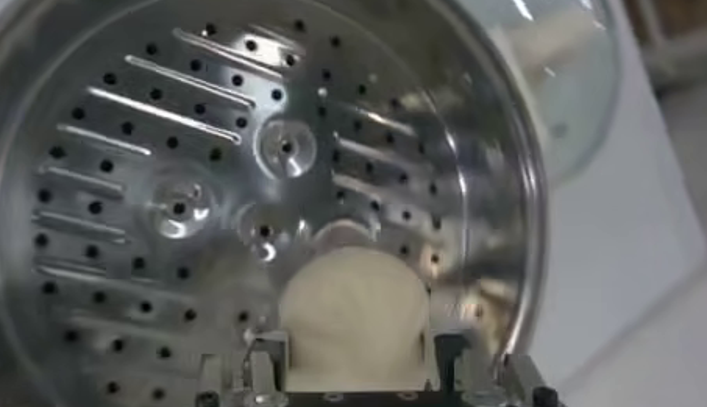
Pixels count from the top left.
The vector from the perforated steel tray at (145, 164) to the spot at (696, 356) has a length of 23.2 in.
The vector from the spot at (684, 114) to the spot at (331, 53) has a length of 46.7 in.
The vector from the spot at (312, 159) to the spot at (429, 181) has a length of 3.3 in.
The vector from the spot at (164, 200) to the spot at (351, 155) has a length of 4.7 in.
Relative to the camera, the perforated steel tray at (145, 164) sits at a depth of 11.2 in.
